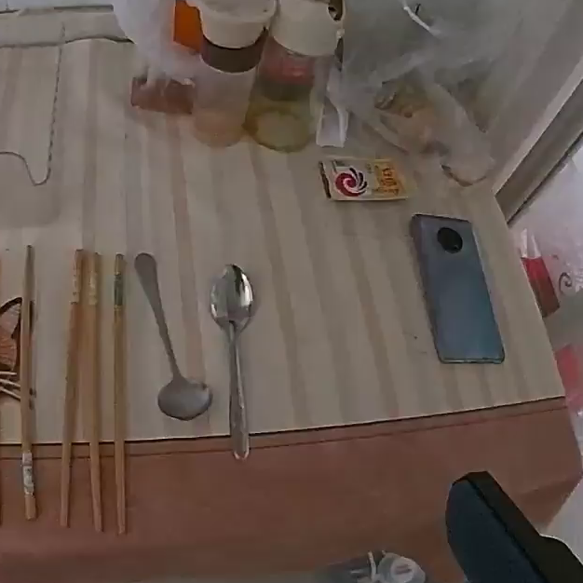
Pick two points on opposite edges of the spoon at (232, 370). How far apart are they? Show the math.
True span ≈ 15.2 cm
Edges: (232, 264), (232, 453)
Span in the image = 453 - 264 = 189 px
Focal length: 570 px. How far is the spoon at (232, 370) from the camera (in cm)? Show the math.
Distance = focal length × true span / span in the image = 570 × 15.2 / 189 = 45.8 cm
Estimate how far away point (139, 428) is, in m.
0.425
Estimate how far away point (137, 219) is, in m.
0.509
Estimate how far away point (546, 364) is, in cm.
49.5
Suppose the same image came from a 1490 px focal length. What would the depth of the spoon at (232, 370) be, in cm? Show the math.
Distance = focal length × true span / span in the image = 1490 × 15.2 / 189 = 119.8 cm
